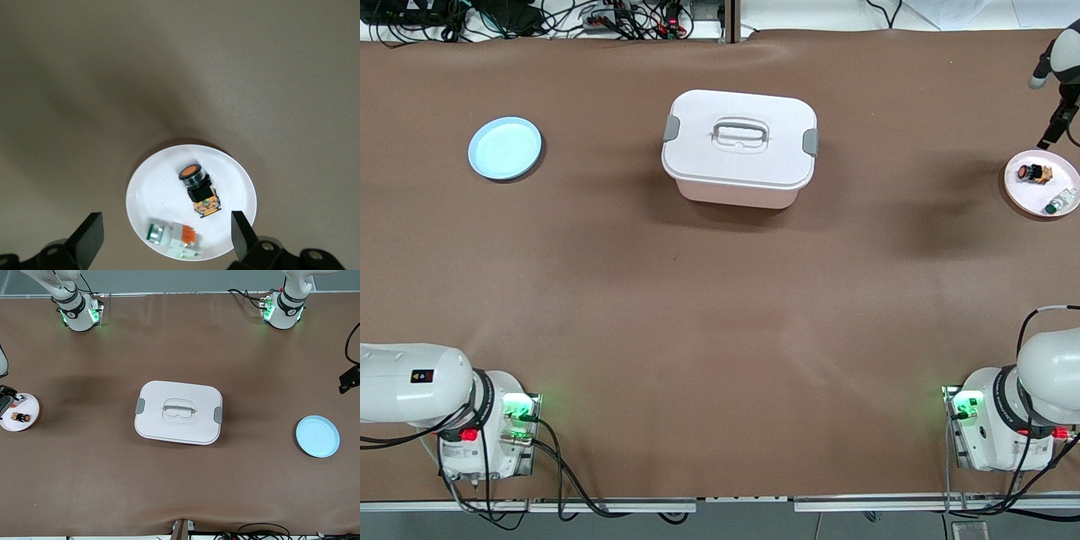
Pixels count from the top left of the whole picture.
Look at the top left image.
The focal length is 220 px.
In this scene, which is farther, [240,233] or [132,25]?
[132,25]

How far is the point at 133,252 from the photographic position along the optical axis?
354 millimetres

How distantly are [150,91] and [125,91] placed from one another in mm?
34

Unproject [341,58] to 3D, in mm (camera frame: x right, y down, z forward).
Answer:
(200, -96, 269)

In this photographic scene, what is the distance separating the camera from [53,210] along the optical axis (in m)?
0.343

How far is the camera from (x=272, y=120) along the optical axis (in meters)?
0.292

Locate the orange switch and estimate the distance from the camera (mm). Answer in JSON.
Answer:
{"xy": [198, 188], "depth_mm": 288}

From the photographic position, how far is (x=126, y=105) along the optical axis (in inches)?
11.74

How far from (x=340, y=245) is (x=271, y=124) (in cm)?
22.2

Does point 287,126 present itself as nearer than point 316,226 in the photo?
Yes

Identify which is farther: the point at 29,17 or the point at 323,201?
the point at 323,201

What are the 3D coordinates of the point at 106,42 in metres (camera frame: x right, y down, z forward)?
(-0.096, -0.121, 0.280)

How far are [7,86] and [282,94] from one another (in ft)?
1.230

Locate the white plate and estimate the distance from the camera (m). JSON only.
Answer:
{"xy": [152, 191], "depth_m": 0.322}

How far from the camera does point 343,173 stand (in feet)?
0.994

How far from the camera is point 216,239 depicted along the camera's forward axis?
0.332m

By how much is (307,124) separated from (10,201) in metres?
0.461

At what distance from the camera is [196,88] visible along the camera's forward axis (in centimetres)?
28.8

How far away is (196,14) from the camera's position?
0.267 m
